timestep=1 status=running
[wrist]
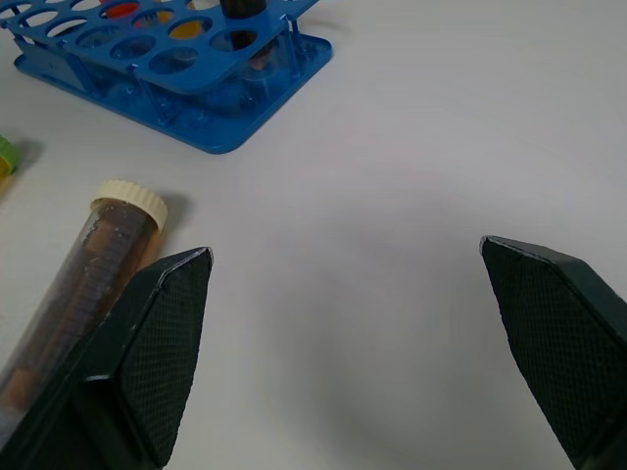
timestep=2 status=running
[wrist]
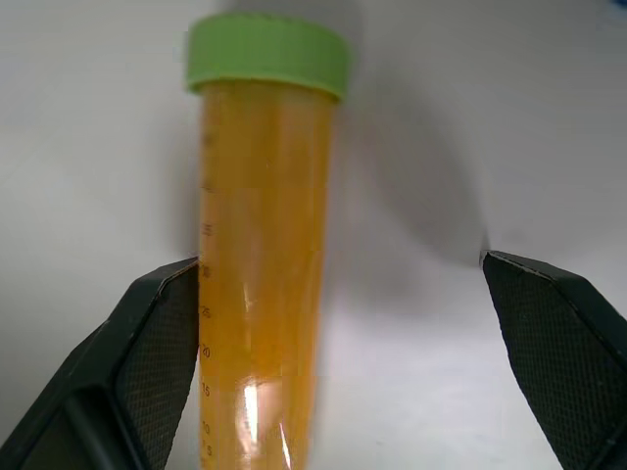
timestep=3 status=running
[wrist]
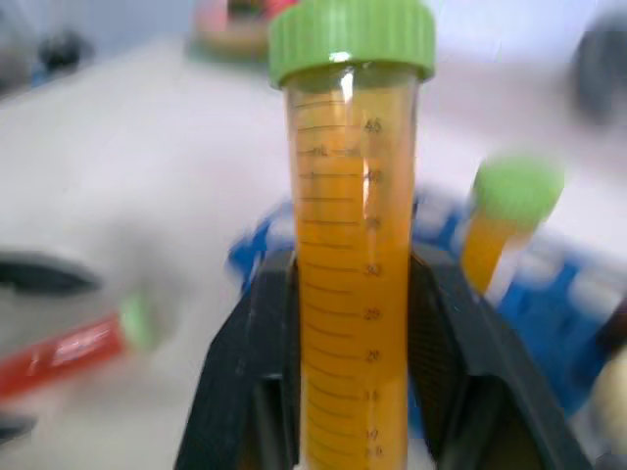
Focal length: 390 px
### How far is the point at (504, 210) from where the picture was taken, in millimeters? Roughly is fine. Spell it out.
one hundred seventy-four millimetres

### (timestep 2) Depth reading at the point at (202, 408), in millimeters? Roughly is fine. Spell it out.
eighty-nine millimetres

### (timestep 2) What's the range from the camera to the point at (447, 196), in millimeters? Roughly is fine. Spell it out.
one hundred five millimetres

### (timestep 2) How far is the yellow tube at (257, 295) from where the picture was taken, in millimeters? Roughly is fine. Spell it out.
seventy-eight millimetres

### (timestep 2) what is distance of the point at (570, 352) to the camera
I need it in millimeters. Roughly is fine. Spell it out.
sixty-seven millimetres

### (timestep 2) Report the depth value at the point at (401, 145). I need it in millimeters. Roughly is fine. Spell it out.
one hundred two millimetres

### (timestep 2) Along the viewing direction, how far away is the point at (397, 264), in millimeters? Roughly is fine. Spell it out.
one hundred nine millimetres

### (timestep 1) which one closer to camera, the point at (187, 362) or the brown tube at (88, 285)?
the point at (187, 362)

